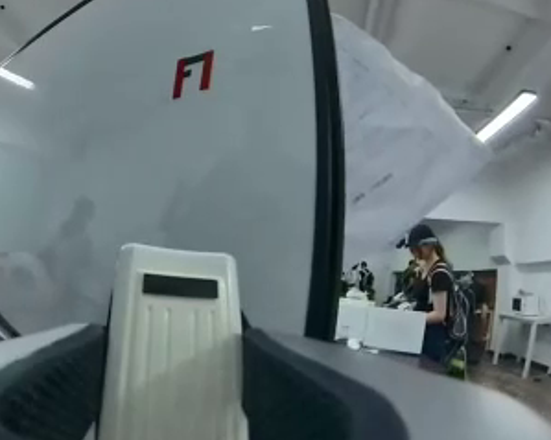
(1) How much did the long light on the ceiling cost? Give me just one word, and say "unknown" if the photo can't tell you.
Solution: Unknown
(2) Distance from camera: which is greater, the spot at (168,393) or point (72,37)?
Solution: Point (72,37)
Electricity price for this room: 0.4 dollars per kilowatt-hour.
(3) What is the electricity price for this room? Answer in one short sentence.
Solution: The electricity price is 0.4 dollars per kilowatt-hour.
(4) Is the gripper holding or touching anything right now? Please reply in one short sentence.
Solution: I can't see it holding anything, though it is right up against a smooth, pale panel.
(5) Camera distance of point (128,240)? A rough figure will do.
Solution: 25 centimetres
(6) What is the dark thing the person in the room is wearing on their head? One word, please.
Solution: Cap
